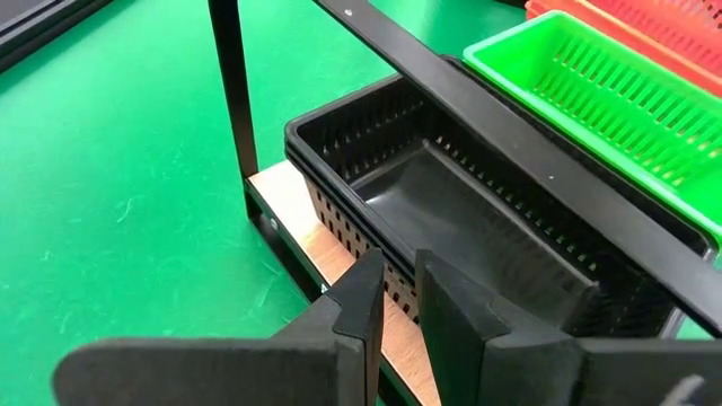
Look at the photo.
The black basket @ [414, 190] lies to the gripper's right.
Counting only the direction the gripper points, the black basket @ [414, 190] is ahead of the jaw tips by 0.097 metres.
